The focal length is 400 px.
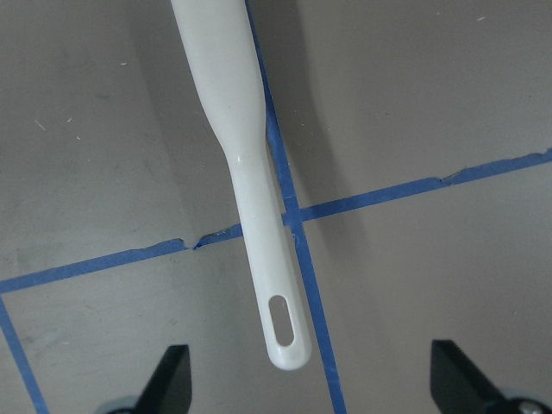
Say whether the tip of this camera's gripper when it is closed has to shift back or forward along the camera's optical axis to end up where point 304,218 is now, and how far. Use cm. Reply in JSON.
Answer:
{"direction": "forward", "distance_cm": 13.2}

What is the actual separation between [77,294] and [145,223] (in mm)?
79

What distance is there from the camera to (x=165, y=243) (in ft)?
0.972

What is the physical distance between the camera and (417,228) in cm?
29.5

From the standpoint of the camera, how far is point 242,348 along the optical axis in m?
0.315

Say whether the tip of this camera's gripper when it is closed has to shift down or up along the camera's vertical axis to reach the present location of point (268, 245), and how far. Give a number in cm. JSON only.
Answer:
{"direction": "up", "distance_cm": 3.7}

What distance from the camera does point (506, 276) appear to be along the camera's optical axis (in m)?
0.303

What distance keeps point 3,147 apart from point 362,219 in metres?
0.261

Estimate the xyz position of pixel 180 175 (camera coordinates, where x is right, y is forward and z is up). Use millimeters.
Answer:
(-69, 285, 24)

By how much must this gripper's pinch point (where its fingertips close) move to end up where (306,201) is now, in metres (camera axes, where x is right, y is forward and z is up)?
(0.009, 0.129, 0.063)

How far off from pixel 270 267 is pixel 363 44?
16.2cm

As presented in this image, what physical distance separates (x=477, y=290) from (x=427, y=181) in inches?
3.74

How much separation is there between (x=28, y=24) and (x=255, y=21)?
0.150 metres

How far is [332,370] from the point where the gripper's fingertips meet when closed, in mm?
177

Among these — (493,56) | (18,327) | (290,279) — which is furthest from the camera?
(18,327)

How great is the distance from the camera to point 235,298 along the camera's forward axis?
30.6cm

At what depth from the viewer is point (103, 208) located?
0.952 ft

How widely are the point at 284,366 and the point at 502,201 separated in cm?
19.8

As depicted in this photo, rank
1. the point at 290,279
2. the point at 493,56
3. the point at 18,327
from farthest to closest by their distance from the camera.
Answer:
the point at 18,327 > the point at 493,56 > the point at 290,279

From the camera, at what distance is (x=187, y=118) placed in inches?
10.90

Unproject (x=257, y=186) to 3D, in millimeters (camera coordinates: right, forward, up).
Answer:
(-11, 226, 12)

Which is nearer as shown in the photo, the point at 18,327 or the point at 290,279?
the point at 290,279

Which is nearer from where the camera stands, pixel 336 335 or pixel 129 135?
pixel 129 135

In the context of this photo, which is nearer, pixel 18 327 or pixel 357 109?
pixel 357 109

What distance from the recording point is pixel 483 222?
0.965 feet

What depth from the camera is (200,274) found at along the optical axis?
30.1 centimetres

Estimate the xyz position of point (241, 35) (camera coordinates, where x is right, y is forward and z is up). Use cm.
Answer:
(-2.0, 21.6, 9.3)
